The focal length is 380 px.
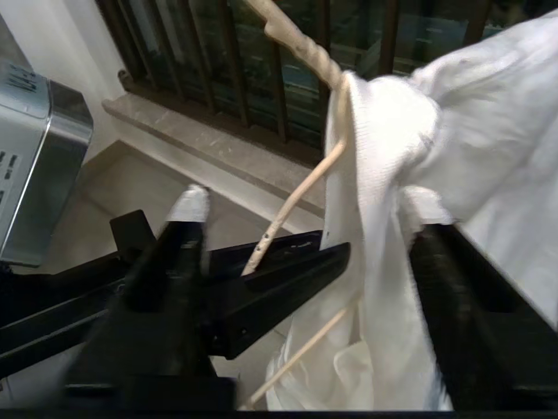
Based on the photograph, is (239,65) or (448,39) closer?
(448,39)

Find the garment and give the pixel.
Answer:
[384,279]

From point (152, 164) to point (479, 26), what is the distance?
123.5cm

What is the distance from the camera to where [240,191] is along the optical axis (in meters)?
1.215

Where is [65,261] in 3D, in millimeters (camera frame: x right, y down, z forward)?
(-708, 172, 1233)

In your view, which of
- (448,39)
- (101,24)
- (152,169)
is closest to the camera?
(448,39)

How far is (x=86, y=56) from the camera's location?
1.168 metres

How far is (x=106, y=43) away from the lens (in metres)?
1.184

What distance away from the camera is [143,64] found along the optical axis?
1222 mm

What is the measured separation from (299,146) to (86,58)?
0.754 meters

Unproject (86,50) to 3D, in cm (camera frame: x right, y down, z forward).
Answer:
(-59.8, -49.3, 115.9)

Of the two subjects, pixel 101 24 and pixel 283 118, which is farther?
pixel 101 24

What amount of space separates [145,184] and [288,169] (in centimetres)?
68.0

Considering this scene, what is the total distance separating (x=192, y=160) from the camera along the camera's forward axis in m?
1.299

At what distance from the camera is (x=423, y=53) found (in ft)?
2.060

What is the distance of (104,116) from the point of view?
4.373ft

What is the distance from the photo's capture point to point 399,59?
0.661 metres

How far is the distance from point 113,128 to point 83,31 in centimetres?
35.4
